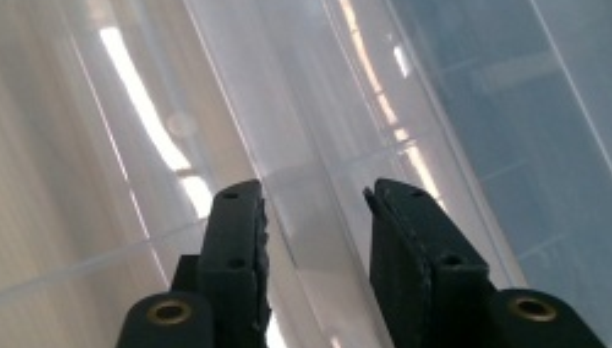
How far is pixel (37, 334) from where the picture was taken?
The picture puts pixel (37, 334) at a depth of 0.226 meters.
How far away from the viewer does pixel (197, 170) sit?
The distance from the camera to pixel (197, 170) is 0.278 meters.
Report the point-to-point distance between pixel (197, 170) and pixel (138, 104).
The actual distance between pixel (197, 170) and pixel (138, 104) is close to 0.046 meters.
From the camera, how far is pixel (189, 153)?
The depth of pixel (189, 153) is 0.279 meters.
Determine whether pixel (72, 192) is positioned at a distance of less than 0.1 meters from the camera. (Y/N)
N
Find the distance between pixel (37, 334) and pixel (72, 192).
The direct distance between pixel (37, 334) and pixel (72, 192) works out to 0.066 meters.
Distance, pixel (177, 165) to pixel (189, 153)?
distance from pixel (177, 165) to pixel (189, 153) is roughly 0.010 meters
